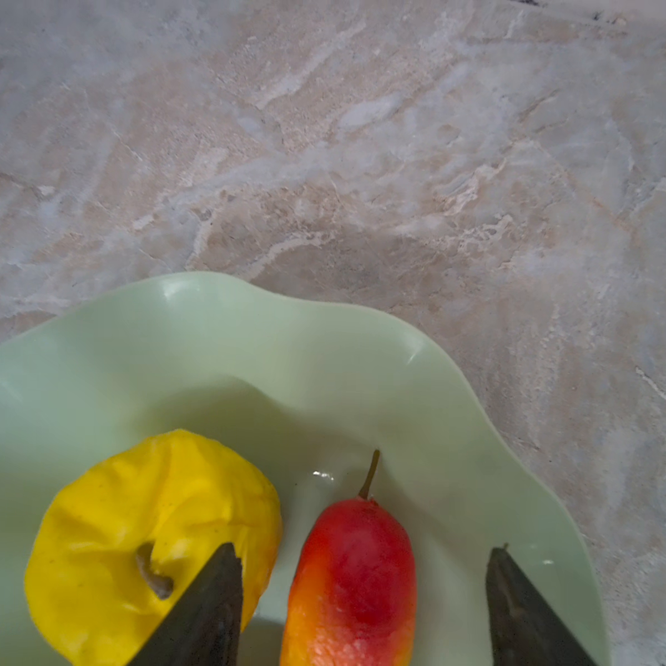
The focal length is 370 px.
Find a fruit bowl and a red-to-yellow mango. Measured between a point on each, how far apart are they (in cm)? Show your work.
Fruit bowl: at (208, 356), depth ≈ 13.0 cm
Red-to-yellow mango: at (352, 575), depth ≈ 11.6 cm
Gap across the image ≈ 8.1 cm
Depth gap = 13.0 - 11.6 = 1.4 cm
Total distance = sqrt(gap across the image^2 + depth gap^2) = sqrt(8.1^2 + 1.4^2) = 8.2 cm
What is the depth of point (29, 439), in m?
0.13
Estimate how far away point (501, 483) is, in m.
0.11
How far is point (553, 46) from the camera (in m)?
0.21
